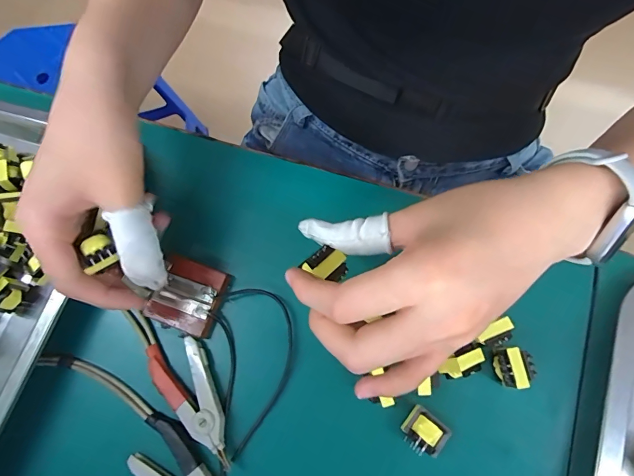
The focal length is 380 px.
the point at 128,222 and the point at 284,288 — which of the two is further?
the point at 284,288

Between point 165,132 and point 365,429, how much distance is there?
1.016 feet

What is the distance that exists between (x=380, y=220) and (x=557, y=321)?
171 millimetres

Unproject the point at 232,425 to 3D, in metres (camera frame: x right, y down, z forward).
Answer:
(-0.057, 0.126, 0.259)

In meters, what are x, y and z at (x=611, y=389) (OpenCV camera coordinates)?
(0.181, 0.093, 0.236)

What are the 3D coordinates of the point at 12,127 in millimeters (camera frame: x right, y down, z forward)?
(-273, -99, 343)

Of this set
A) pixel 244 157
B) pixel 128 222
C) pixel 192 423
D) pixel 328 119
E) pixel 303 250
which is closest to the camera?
pixel 128 222

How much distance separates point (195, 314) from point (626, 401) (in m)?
0.283

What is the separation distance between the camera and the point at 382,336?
17.1 cm

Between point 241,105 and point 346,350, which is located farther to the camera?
point 241,105

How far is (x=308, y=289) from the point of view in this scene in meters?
0.184

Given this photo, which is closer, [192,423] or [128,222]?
[128,222]

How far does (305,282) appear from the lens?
0.187 m

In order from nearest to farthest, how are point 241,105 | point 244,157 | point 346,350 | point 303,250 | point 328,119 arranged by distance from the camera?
point 346,350, point 303,250, point 244,157, point 328,119, point 241,105

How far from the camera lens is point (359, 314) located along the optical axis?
0.558 ft

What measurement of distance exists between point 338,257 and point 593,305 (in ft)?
0.624

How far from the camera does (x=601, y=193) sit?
196mm

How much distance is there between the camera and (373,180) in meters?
0.397

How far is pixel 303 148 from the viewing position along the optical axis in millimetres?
420

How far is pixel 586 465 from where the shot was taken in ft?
0.752

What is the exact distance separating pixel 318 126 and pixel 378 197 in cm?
14.6

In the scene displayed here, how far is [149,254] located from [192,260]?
0.059 m

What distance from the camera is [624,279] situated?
0.261m
